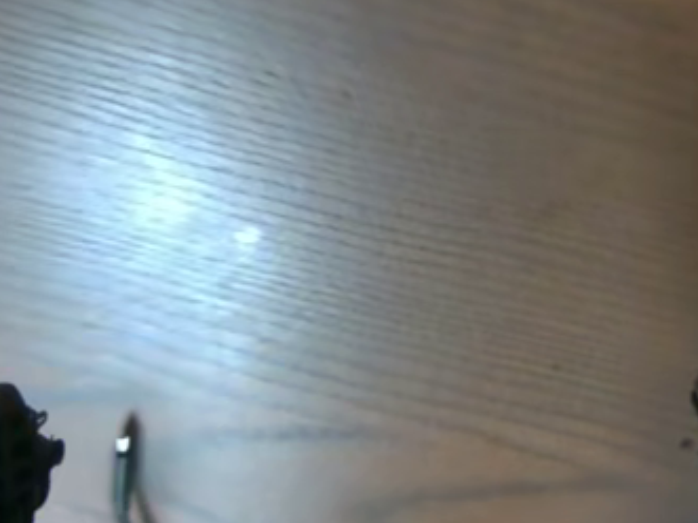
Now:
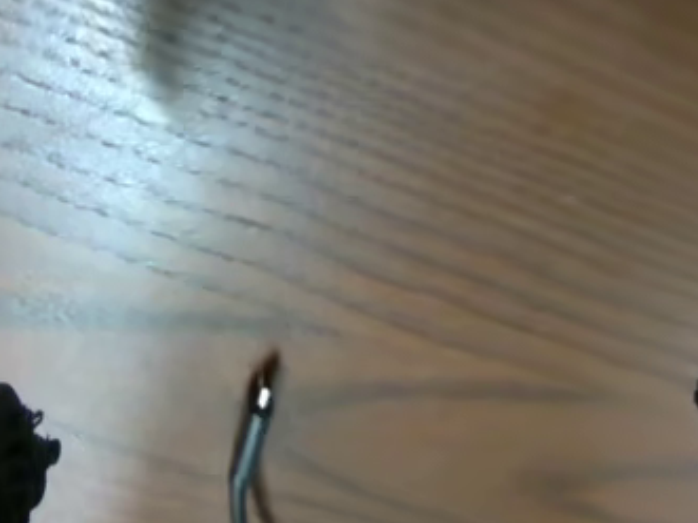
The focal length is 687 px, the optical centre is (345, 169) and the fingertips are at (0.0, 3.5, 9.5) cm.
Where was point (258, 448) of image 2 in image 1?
[134, 486]
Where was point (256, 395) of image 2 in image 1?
[116, 443]
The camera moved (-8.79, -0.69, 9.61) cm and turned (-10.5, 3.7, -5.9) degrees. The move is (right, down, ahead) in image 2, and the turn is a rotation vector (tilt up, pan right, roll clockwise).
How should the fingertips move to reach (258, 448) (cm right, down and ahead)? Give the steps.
In image 1: (134, 486)
Lens distortion: small
Corrected for the turn = (134, 486) rotated by (10.5, -3.7, 5.9) degrees = (75, 325)
Shift in x = 75 - 258 = -183 px
Pixels from centre = 75 - 345 = -270 px
Depth = (focal length · move right - pixels from centre · move ahead) / shift = (687 · (-8.79) - (-270) · 9.61) / (-183) = (-6038.73 - (-2594.7)) / (-183) = -3444.03 / (-183) = 18.8 cm
Right of the camera = (x - centre x) · depth / focal length = (258 - 345) · 18.8 / 687 = -2.4 cm
Down from the camera = (y - centre y) · depth / focal length = (448 - 169) · 18.8 / 687 = 7.6 cm
Offset = (right, down, depth) - fingertips = (-2.4, 7.6, 18.8) - (0.0, 3.5, 9.5) = (-2.4, 4.1, 9.3) cm
Between the fingers? no
